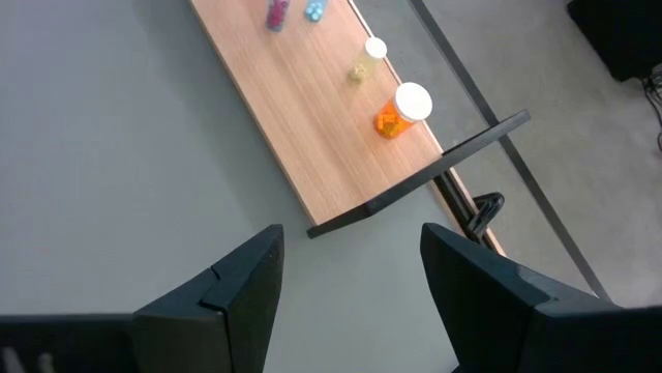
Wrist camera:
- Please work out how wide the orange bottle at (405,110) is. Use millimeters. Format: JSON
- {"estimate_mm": 39}
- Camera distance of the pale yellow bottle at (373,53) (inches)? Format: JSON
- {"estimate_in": 14.7}
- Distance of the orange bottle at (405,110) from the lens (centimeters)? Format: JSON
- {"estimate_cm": 36.1}
